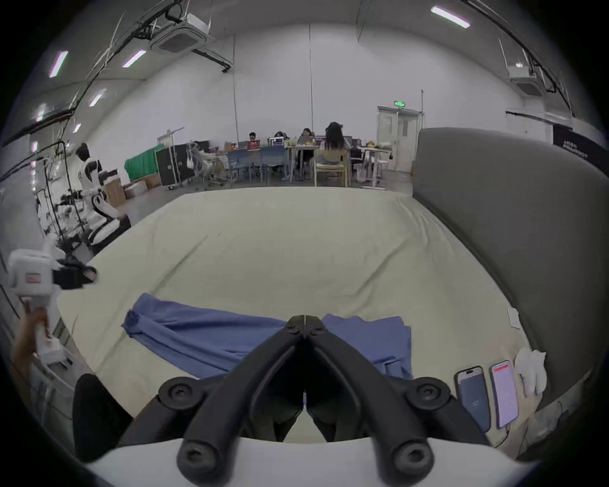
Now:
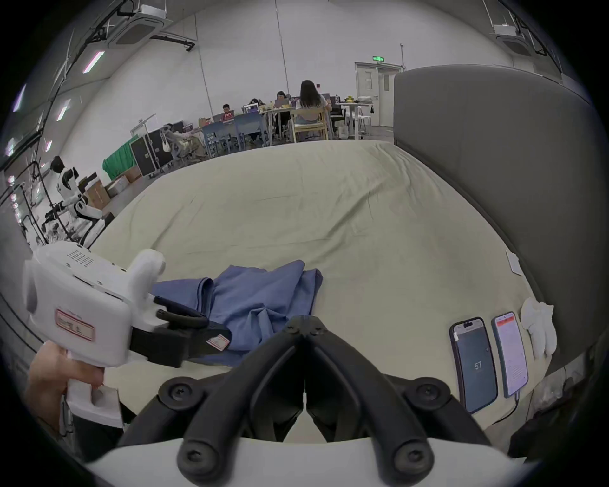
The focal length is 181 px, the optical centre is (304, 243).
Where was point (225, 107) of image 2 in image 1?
[252, 135]
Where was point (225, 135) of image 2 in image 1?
[249, 163]
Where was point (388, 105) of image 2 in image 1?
[405, 152]
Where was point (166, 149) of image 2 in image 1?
[189, 166]
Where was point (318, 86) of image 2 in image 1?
[341, 126]
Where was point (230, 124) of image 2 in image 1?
[255, 154]
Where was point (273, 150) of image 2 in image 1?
[299, 192]
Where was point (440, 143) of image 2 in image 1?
[457, 202]
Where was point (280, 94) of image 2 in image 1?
[306, 131]
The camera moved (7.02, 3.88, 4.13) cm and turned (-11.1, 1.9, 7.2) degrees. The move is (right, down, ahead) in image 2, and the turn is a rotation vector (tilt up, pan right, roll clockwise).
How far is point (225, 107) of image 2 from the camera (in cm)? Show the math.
In image 1: (252, 135)
Lens distortion: too large to triangulate
Depth ≈ 391.3 cm
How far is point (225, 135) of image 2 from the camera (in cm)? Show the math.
In image 1: (249, 163)
Lens distortion: too large to triangulate
Depth ≈ 300.2 cm
